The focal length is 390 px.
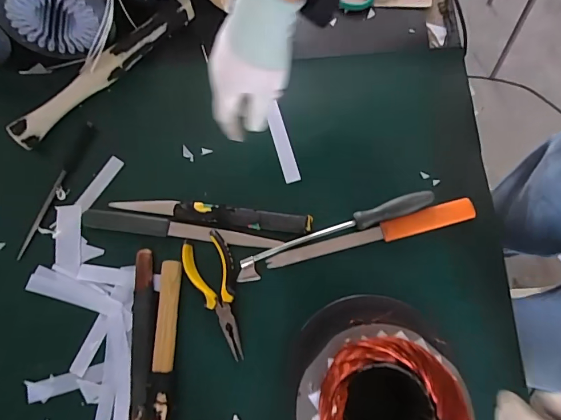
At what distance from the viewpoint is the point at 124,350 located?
0.478m

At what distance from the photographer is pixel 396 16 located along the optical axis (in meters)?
0.602

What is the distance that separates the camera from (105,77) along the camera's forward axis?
58.7 centimetres

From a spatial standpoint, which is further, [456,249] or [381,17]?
[381,17]

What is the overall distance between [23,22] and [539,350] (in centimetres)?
89.9

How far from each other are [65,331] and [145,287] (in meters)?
0.158

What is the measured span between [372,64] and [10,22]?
1.696 feet

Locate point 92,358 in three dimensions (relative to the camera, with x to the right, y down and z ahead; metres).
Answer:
(-0.234, 0.185, 0.484)

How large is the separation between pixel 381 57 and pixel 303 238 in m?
0.298

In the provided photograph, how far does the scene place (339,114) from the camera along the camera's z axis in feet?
1.969

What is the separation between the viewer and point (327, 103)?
59.7cm

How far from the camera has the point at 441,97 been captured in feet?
1.844

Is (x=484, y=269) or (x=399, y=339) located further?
(x=484, y=269)

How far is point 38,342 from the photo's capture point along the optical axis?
0.527m

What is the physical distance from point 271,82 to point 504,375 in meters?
0.435

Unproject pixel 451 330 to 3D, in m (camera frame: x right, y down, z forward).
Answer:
(0.209, 0.148, 0.475)

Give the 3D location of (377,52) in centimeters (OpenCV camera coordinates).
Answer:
(14.3, -23.3, 57.4)

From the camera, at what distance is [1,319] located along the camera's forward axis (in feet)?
1.704

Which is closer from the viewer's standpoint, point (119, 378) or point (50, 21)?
point (119, 378)

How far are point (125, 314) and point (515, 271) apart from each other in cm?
119.8

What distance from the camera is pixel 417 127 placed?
583 mm

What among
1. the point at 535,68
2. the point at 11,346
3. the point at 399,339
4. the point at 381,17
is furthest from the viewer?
the point at 535,68

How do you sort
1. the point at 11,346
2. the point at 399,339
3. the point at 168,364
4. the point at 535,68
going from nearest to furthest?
1. the point at 399,339
2. the point at 168,364
3. the point at 11,346
4. the point at 535,68
